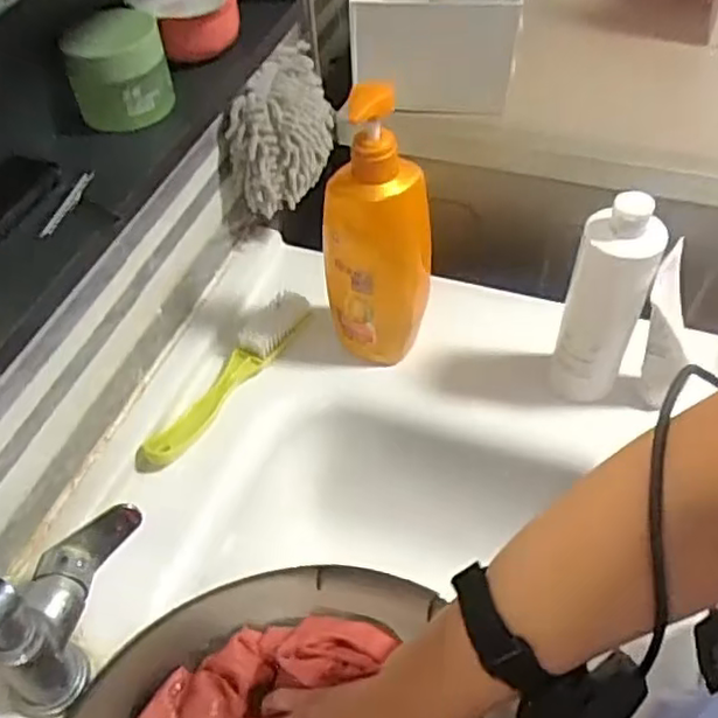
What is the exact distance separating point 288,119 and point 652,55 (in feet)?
1.351

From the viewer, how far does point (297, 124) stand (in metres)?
0.717

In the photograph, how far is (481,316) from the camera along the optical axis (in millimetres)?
794

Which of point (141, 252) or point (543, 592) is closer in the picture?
point (543, 592)

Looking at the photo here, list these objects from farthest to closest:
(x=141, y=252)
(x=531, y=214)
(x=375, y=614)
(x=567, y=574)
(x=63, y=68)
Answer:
1. (x=531, y=214)
2. (x=141, y=252)
3. (x=375, y=614)
4. (x=63, y=68)
5. (x=567, y=574)

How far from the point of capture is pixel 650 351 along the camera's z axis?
65.5cm

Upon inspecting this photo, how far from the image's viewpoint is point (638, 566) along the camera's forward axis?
35.7 centimetres

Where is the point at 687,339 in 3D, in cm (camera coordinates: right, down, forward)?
(31.1, -1.8, 72.6)

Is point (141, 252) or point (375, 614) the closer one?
point (375, 614)

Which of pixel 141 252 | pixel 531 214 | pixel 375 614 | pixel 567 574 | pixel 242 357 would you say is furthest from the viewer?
pixel 531 214

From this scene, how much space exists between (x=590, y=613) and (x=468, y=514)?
0.365 meters

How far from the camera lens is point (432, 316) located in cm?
80.1

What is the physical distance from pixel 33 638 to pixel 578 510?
13.36 inches

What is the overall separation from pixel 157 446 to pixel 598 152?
1.644 feet

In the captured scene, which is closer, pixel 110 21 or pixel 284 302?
pixel 110 21

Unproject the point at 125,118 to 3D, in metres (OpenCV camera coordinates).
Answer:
(-0.151, -0.155, 0.480)

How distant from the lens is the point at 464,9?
2.262 ft

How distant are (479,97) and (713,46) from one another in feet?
0.880

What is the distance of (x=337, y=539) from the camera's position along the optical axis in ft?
2.547

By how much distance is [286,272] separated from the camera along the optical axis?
2.769 ft

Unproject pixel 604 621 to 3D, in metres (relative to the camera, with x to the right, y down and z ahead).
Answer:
(0.119, 0.128, 0.360)

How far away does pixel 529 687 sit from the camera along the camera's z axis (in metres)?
0.377

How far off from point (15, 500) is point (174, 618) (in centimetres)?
15.1
